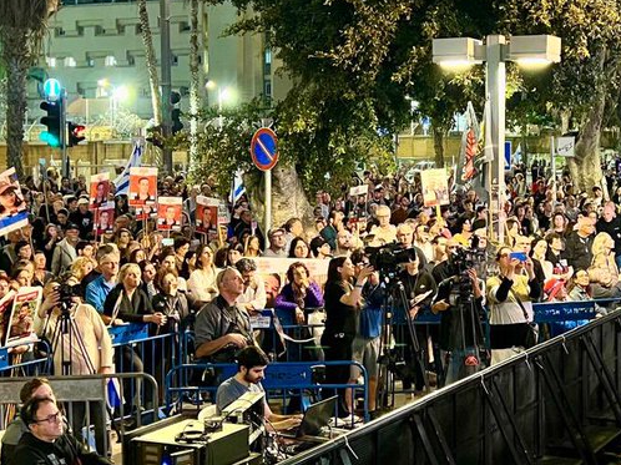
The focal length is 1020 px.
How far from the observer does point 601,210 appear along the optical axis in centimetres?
1970

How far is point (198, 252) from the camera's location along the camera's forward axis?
13.8 metres

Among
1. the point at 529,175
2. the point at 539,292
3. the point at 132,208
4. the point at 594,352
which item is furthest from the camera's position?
the point at 529,175

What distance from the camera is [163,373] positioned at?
11152mm

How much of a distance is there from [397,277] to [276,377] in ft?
5.69

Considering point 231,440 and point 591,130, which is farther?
point 591,130

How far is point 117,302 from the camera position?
11.3 m

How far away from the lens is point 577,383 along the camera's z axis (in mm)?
8709

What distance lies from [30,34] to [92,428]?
17.6m

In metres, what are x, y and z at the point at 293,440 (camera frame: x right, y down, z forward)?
(-0.11, 1.47, 7.33)

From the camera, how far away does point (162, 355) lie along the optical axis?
36.9ft

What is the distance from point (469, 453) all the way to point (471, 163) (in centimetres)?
911

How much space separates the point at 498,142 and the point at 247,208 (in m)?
12.2

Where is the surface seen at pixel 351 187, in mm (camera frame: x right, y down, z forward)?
(1053, -1151, 25962)

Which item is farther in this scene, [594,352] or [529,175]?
[529,175]

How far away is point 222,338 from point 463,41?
4428 millimetres

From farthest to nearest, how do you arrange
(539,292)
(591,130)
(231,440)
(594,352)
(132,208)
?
(591,130), (132,208), (539,292), (594,352), (231,440)

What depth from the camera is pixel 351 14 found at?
1917 centimetres

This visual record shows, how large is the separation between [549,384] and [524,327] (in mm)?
2620

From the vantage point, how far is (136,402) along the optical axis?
865 cm

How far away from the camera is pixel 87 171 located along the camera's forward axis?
148 feet

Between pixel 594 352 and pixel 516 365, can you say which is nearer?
pixel 516 365

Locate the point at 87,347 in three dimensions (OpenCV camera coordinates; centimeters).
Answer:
(-198, 103, 953)
